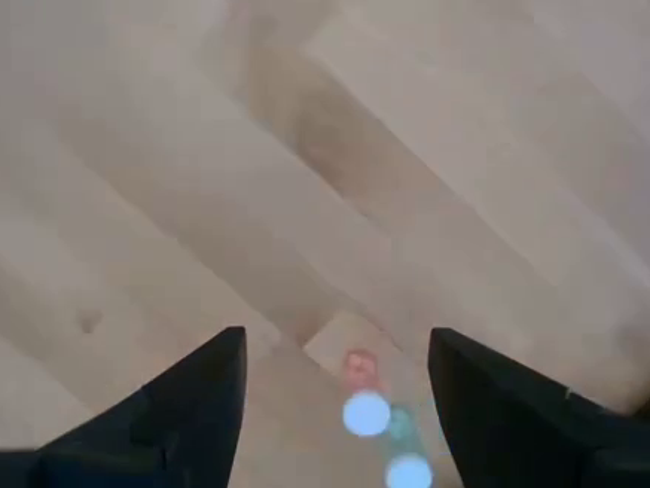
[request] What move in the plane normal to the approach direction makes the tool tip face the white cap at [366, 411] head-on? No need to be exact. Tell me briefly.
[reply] 0.03 metres right and 0.12 metres down should do it.
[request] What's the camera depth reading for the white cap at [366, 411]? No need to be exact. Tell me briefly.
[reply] About 0.27 metres.
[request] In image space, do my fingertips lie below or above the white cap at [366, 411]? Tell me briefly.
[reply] The fingertips appear above the white cap at [366, 411] in the picture.
